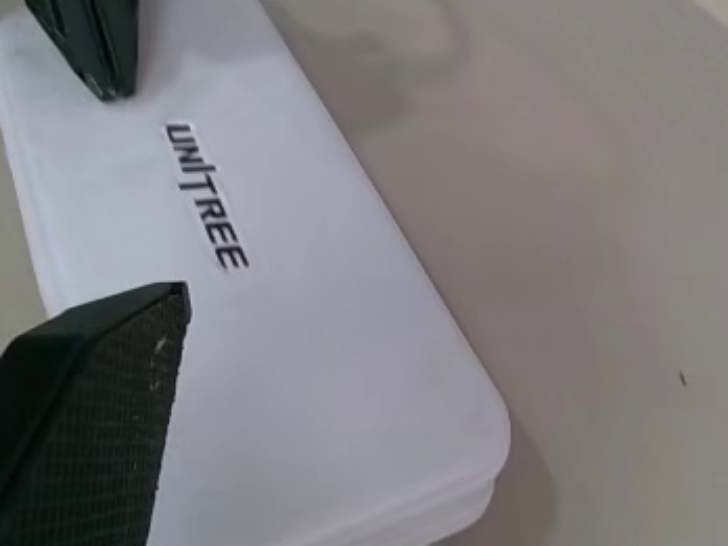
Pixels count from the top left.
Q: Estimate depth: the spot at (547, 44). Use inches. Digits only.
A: 12.5
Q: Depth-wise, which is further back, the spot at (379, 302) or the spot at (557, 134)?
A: spot at (557, 134)
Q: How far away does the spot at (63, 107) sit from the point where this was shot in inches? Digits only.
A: 10.1
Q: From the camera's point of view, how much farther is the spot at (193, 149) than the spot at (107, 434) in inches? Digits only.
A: 6.8
